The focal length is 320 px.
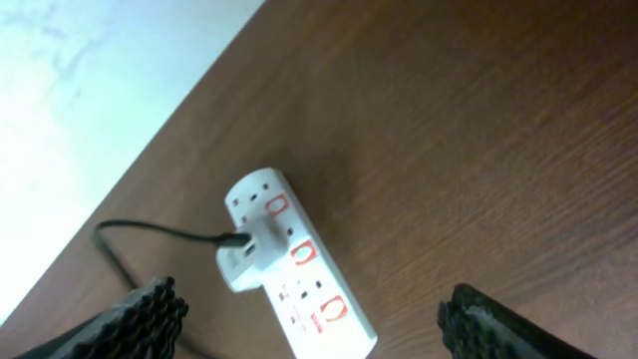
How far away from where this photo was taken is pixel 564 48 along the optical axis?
0.242 meters

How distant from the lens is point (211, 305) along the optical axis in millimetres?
373

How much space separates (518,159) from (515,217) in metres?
0.045

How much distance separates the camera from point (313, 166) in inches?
13.30

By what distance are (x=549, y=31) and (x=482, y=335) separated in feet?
0.891

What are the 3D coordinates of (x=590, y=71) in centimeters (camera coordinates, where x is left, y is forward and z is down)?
(-19.8, 23.1, -7.7)

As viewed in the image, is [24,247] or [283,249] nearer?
[283,249]

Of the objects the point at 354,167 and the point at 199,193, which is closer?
the point at 354,167

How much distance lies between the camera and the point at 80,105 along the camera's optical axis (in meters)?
0.399

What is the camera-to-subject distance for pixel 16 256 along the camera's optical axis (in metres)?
0.535

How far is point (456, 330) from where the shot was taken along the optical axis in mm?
90

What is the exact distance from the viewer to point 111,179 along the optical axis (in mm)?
515

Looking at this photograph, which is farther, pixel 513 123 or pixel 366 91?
pixel 366 91

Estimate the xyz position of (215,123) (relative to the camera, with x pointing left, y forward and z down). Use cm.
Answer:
(13.3, 42.9, -7.3)

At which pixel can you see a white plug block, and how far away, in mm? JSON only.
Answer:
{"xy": [239, 261], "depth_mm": 286}

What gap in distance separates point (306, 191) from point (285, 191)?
25 millimetres

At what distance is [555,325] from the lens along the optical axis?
0.215m

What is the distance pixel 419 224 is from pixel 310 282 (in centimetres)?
10.6
